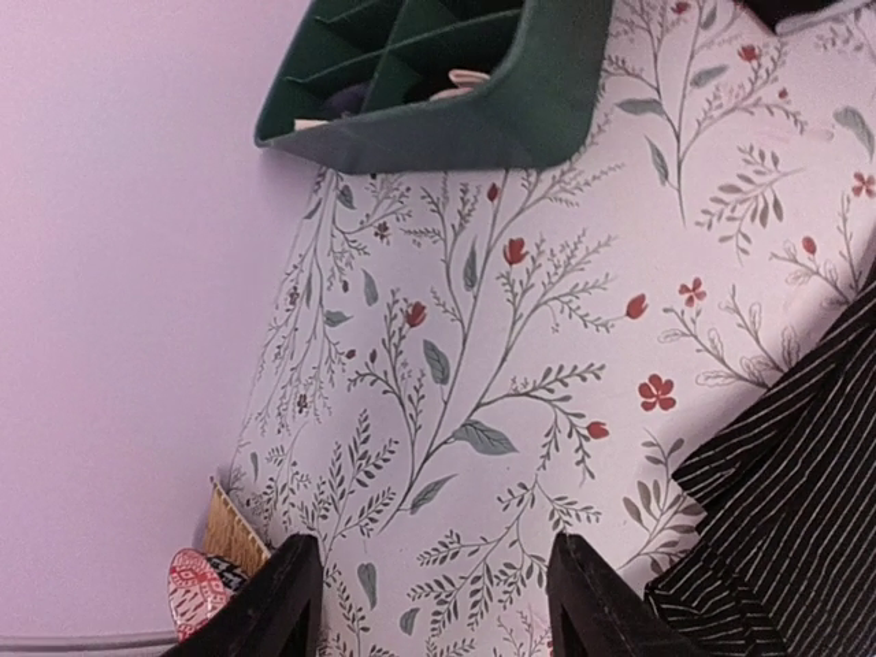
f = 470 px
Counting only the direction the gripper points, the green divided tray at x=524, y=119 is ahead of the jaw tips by 14.5 centimeters.
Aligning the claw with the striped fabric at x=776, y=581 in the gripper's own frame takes 11.6 centimeters right and 4.0 centimeters down.
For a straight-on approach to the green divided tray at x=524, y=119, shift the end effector 3.9 centimeters right and 8.6 centimeters up.
